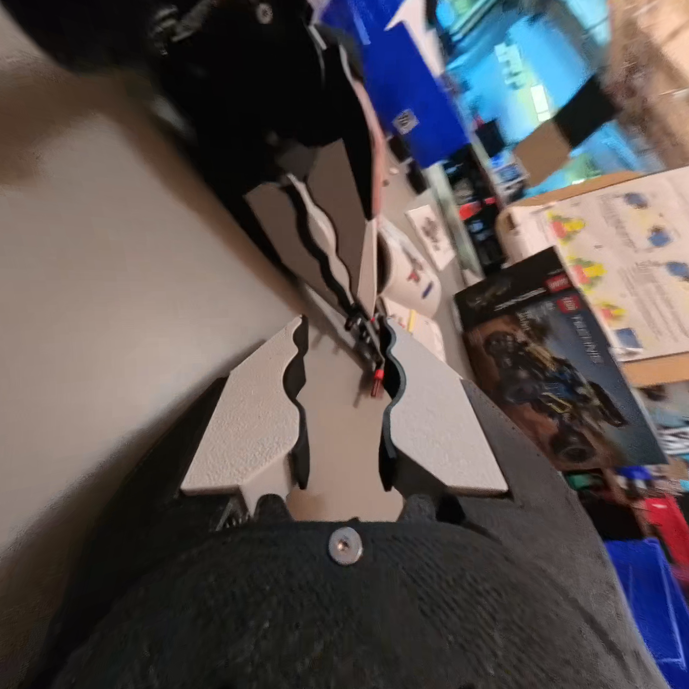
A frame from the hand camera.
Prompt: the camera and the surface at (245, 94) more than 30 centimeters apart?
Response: Nope.

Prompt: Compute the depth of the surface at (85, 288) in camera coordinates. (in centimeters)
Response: 10.9 centimeters.

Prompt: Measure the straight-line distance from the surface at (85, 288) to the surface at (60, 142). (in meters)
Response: 0.067 meters.

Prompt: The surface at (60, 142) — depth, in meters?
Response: 0.120 meters.

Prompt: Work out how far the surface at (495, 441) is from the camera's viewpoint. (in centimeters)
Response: 7.3 centimeters.

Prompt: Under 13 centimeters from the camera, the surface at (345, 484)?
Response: Nope.

